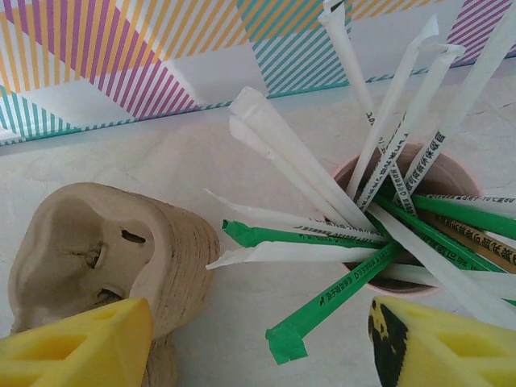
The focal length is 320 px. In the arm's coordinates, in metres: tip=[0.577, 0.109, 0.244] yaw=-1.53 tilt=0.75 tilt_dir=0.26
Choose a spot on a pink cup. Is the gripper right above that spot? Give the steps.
Pink cup: at (451, 165)
Where the gripper would land: (305, 290)
Error right in the image ≈ 0.100 m
Error up in the image ≈ 0.075 m
Image right, in the arm's axes = (cos(yaw), sin(yaw)) = (cos(-1.53), sin(-1.53)) = (0.041, -0.999)
Image up, in the arm's axes = (-sin(yaw), cos(yaw)) = (0.999, 0.041)
Move = error right × image right + error up × image up = 0.100 × (0.041, -0.999) + 0.075 × (0.999, 0.041) = (0.079, -0.097) m
Target = tip + move = (0.577, 0.109) + (0.079, -0.097) = (0.656, 0.012) m
Length of the move = √(0.079² + (-0.097)²) = 0.125 m
Lined up (within 0.02 m)? 0.125 ≥ 0.02, so no
